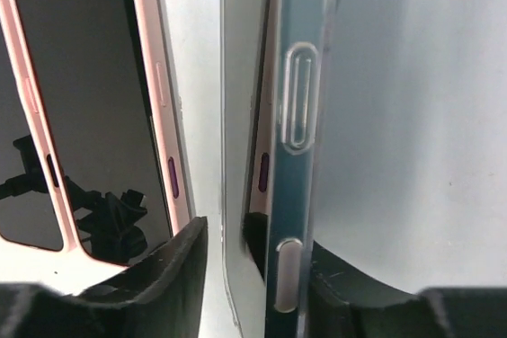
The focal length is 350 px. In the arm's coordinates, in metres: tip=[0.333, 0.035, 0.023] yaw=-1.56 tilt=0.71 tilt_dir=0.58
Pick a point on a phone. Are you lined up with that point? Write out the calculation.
Phone: pixel (89, 21)
Going straight down, the gripper lands at: (250, 216)
Gap right in the image ≈ -0.074 m
Gap up in the image ≈ 0.084 m
Image right, in the arm's axes = (cos(yaw), sin(yaw)) = (cos(-1.56), sin(-1.56)) = (0.011, -1.000)
Image up, in the arm's axes = (-sin(yaw), cos(yaw)) = (1.000, 0.011)
Move = gap right × image right + gap up × image up = -0.074 × (0.011, -1.000) + 0.084 × (1.000, 0.011) = (0.083, 0.075) m
New position = tip + move = (0.333, 0.035) + (0.083, 0.075) = (0.416, 0.110) m
Distance to move = √(0.083² + 0.075²) = 0.112 m
Lined up (within 0.02 m)? 0.112 ≥ 0.02, so no
